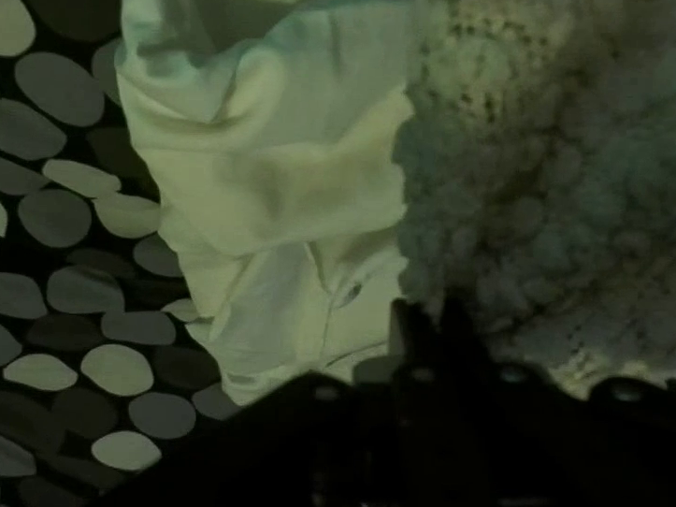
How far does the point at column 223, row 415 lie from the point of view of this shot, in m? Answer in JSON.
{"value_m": 0.547}

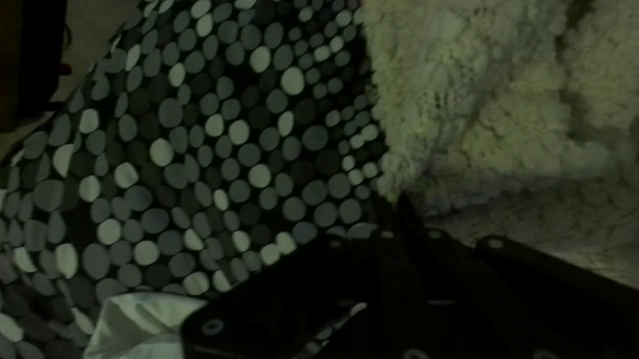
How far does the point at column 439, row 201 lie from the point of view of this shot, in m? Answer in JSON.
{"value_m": 0.161}

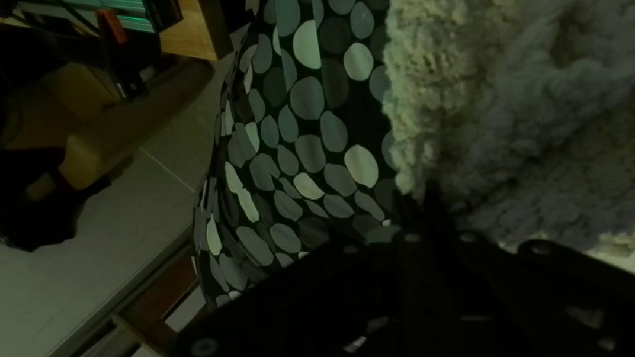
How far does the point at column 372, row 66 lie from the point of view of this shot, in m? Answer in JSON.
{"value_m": 0.356}

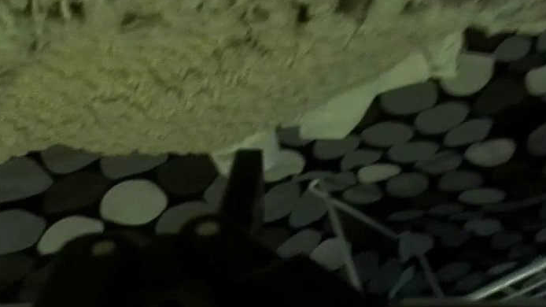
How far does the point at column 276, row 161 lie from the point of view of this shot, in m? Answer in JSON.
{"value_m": 0.511}

